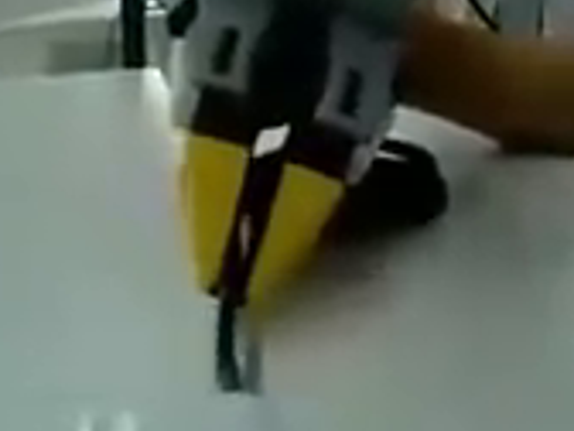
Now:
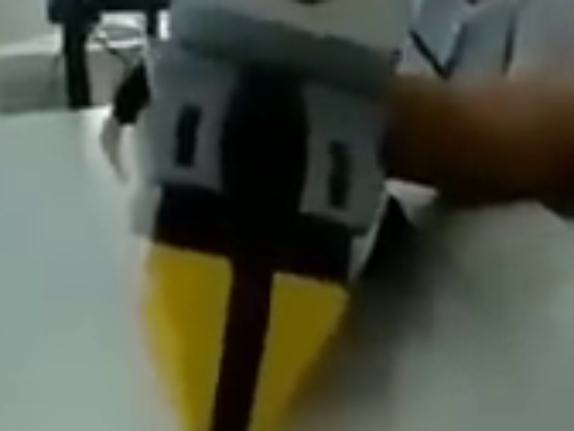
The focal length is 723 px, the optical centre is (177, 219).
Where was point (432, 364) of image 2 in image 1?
[484, 310]
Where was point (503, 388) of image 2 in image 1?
[553, 335]
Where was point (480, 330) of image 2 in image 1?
[530, 281]
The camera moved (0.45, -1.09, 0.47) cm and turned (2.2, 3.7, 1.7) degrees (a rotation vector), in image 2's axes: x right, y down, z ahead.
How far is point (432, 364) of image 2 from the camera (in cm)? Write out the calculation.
Same point in image 1: (484, 310)
Lens distortion: too large to triangulate
Depth by eye ≈ 21.7 cm
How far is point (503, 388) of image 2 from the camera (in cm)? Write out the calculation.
Same point in image 1: (553, 335)
Lens distortion: too large to triangulate
Depth by eye ≈ 19.7 cm
